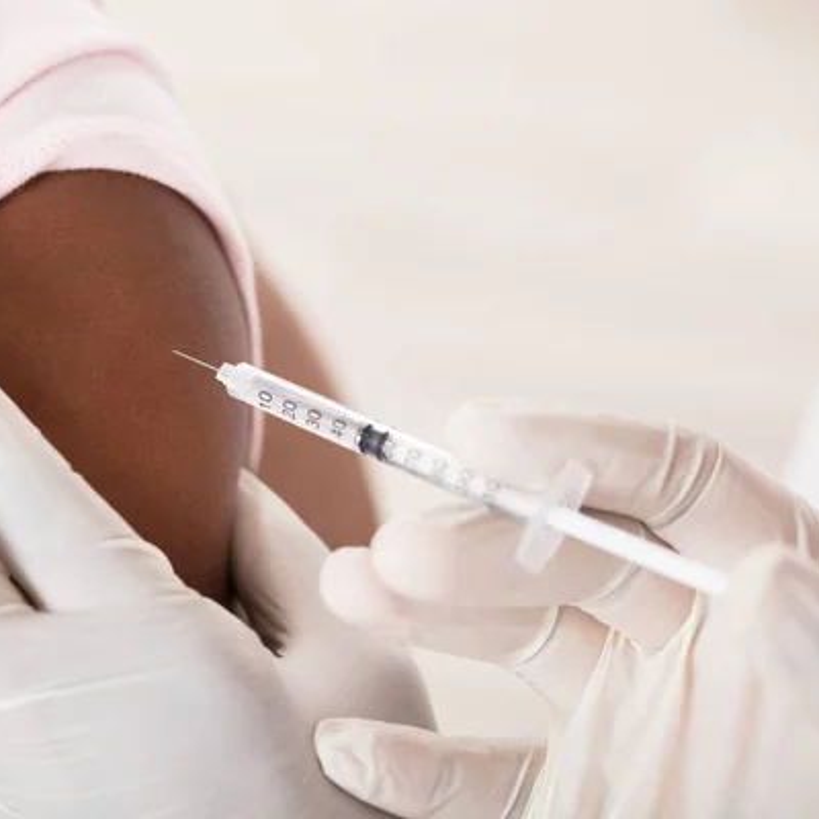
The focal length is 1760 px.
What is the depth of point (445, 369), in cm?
48.8
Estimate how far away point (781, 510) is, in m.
0.369
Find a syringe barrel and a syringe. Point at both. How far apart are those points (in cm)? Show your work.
Syringe barrel: at (361, 435), depth ≈ 37.2 cm
Syringe: at (465, 482), depth ≈ 36.2 cm
Difference across the image ≈ 2.3 cm
Depth difference = 37.2 - 36.2 = 1.0 cm
Total distance = sqrt(difference across the image^2 + depth difference^2) = sqrt(2.3^2 + 1.0^2) = 2.5 cm
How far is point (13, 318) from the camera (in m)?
0.397
